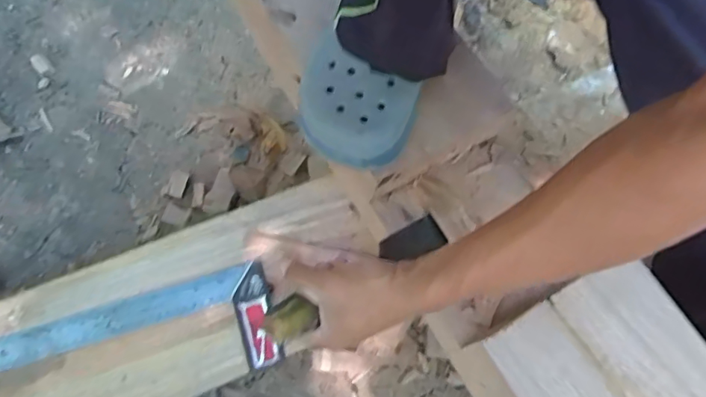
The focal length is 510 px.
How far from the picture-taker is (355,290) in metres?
0.39

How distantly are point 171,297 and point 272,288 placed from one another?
4.53 inches

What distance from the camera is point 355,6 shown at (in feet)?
1.46

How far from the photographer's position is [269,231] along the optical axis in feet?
1.97

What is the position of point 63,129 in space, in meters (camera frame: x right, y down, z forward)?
(-0.550, -0.130, 0.949)

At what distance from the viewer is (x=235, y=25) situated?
1.02m

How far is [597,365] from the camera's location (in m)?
0.44

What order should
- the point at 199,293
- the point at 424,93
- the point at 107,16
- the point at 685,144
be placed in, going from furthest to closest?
the point at 107,16, the point at 199,293, the point at 424,93, the point at 685,144

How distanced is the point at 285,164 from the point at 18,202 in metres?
0.49

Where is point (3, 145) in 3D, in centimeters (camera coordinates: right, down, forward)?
(-65.0, -9.8, 92.8)

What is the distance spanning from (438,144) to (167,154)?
1.993 ft

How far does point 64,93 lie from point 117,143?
0.17m

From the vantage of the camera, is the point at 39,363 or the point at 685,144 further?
the point at 39,363

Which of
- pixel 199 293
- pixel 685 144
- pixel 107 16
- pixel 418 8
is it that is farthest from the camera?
pixel 107 16

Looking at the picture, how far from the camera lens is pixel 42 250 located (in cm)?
87.8

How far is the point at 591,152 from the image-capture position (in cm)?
30.7

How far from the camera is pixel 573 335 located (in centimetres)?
44.8

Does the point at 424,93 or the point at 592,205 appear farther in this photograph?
the point at 424,93

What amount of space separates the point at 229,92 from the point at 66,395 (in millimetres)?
604

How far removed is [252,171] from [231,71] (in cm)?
21.3

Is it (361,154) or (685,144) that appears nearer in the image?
(685,144)

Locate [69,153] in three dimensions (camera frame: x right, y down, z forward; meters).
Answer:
(-0.528, -0.083, 0.933)

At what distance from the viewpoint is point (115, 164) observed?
923 millimetres
